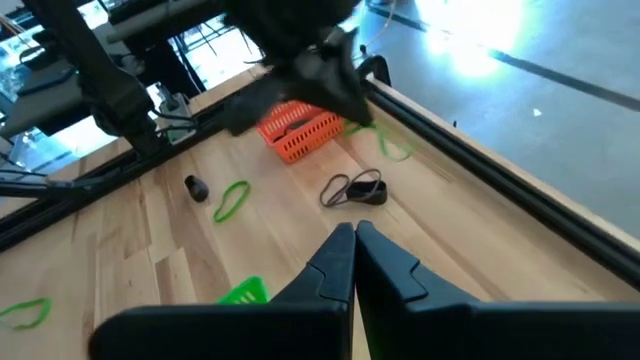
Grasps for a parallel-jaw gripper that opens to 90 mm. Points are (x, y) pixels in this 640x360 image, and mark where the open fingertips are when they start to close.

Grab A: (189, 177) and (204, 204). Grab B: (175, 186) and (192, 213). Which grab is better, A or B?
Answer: A

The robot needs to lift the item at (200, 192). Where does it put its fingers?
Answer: [[185, 197], [211, 181]]

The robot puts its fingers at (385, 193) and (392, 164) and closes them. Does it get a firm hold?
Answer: No

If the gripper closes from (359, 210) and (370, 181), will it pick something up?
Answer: Yes

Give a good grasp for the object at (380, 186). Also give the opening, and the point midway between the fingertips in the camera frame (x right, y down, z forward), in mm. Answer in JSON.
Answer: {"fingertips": [[340, 183], [397, 207]], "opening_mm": 87, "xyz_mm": [51, 18, 413]}

